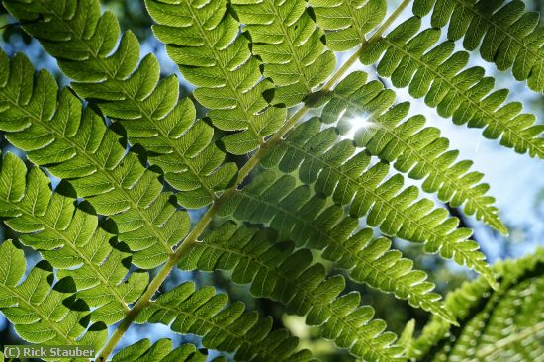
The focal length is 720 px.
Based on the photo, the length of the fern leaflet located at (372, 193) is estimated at 9.0 cm.
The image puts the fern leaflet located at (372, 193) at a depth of 26.0 cm.
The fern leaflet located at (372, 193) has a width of 2.1 cm.
